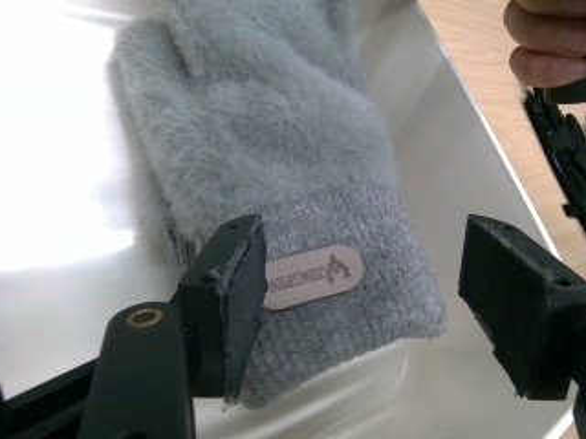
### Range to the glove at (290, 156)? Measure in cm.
16.9 centimetres

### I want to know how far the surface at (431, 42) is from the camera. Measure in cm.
18.8 centimetres

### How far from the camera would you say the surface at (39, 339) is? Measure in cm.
15.5 centimetres

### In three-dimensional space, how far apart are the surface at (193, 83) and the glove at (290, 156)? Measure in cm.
5.4 centimetres

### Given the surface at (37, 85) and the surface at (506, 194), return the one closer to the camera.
the surface at (506, 194)

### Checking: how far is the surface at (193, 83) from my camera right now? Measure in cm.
17.8 centimetres

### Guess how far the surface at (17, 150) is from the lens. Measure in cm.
18.0 centimetres

